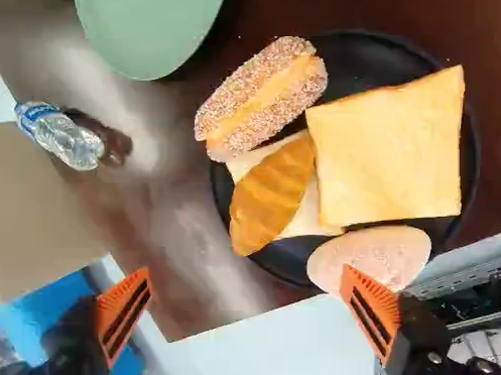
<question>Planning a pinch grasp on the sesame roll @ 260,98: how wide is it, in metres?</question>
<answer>The sesame roll @ 260,98: about 0.061 metres.</answer>
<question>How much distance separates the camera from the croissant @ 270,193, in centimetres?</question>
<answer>Maybe 22.0 centimetres.</answer>
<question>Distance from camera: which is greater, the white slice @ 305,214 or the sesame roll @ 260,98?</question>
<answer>The white slice is further away.</answer>
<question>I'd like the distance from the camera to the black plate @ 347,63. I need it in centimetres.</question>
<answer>Roughly 20.8 centimetres from the viewpoint.</answer>
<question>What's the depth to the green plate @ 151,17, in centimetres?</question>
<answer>It's about 28.2 centimetres away.</answer>
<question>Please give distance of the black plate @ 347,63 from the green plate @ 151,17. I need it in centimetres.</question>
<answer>Best guess: 23.8 centimetres.</answer>
